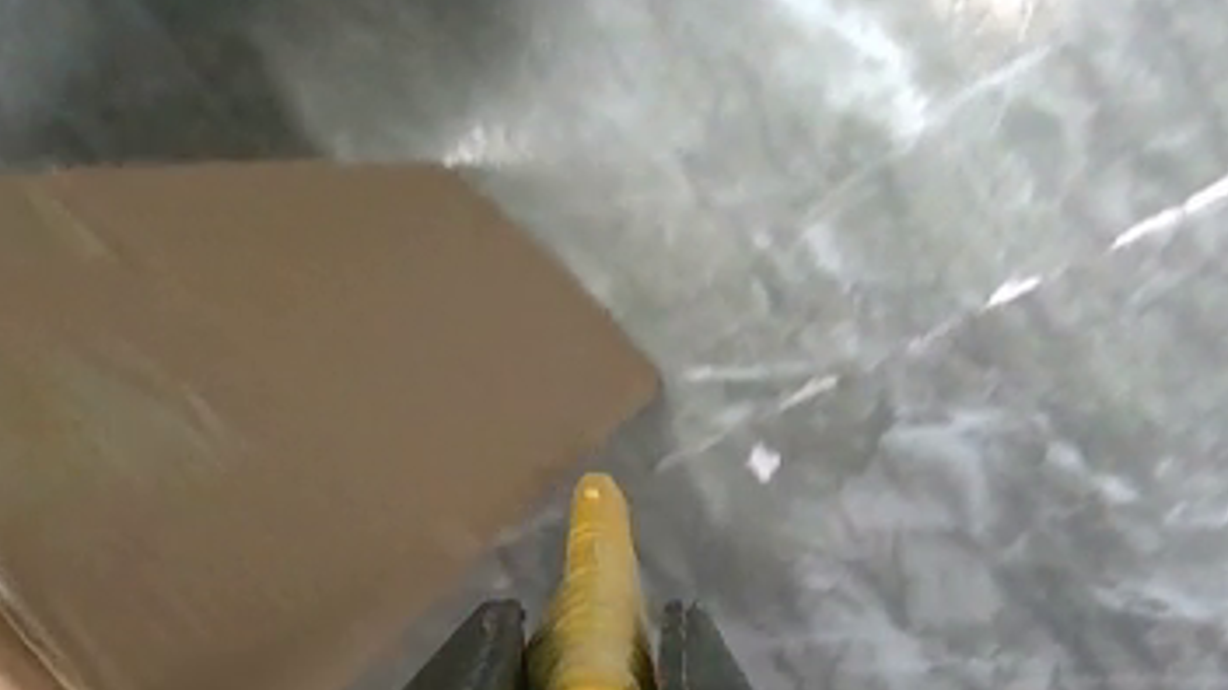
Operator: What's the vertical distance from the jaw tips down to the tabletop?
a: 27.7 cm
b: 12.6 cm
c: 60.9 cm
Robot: b: 12.6 cm
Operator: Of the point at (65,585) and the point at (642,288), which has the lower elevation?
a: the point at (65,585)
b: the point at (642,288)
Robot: b: the point at (642,288)
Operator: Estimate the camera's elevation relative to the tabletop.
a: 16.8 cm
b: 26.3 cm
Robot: b: 26.3 cm
